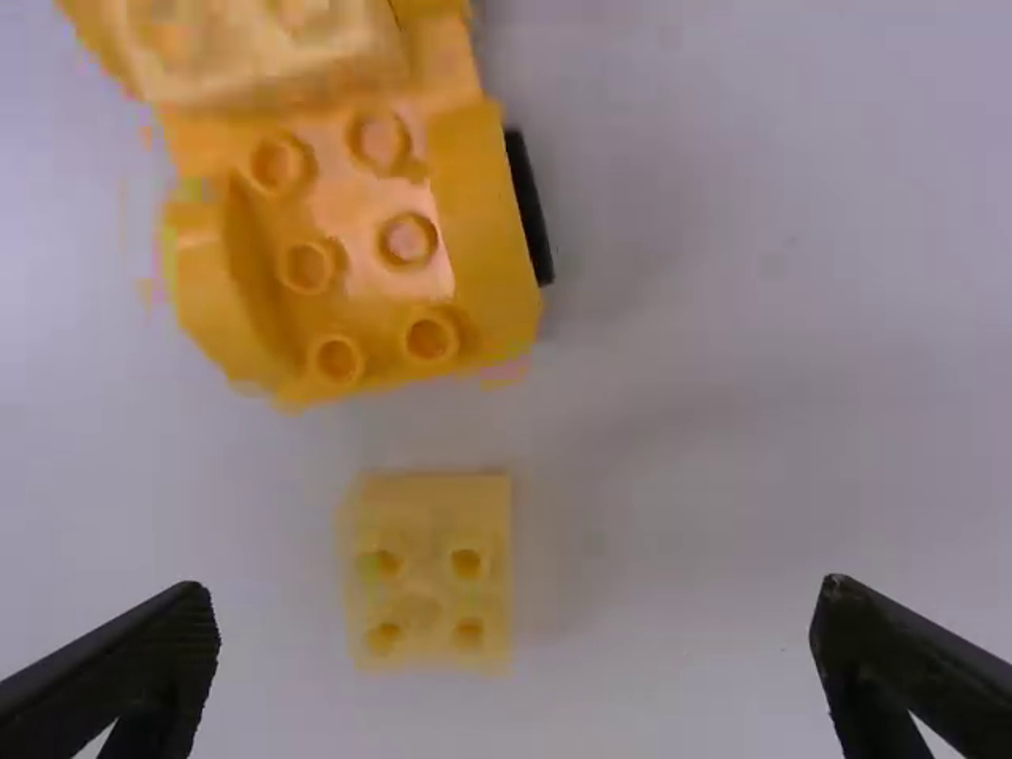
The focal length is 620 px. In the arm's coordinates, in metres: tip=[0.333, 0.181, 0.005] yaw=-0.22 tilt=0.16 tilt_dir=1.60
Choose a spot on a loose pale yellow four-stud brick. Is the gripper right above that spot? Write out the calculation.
Loose pale yellow four-stud brick: pixel (429, 571)
Going straight down, the gripper lands at: (518, 522)
Error right in the image ≈ -0.017 m
Error up in the image ≈ -0.009 m
Image right, in the arm's axes = (cos(yaw), sin(yaw)) = (cos(-0.22), sin(-0.22)) = (0.976, -0.218)
Image up, in the arm's axes = (-sin(yaw), cos(yaw)) = (0.218, 0.976)
Move = error right × image right + error up × image up = -0.017 × (0.976, -0.218) + (-0.009) × (0.218, 0.976) = (-0.019, -0.005) m
Target = tip + move = (0.333, 0.181) + (-0.019, -0.005) = (0.314, 0.176) m
Distance to move = √((-0.019)² + (-0.005)²) = 0.01965 m
Lined up (within 0.02 m)? 0.01965 < 0.02, so yes
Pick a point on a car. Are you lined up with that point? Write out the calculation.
Car: pixel (356, 269)
Going straight down, the gripper lands at: (518, 522)
Error right in the image ≈ -0.025 m
Error up in the image ≈ 0.050 m
Image right, in the arm's axes = (cos(yaw), sin(yaw)) = (cos(-0.22), sin(-0.22)) = (0.976, -0.218)
Image up, in the arm's axes = (-sin(yaw), cos(yaw)) = (0.218, 0.976)
Move = error right × image right + error up × image up = -0.025 × (0.976, -0.218) + 0.050 × (0.218, 0.976) = (-0.014, 0.054) m
Target = tip + move = (0.333, 0.181) + (-0.014, 0.054) = (0.319, 0.235) m
Distance to move = √((-0.014)² + 0.054²) = 0.056 m
Lined up (within 0.02 m)? 0.056 ≥ 0.02, so no
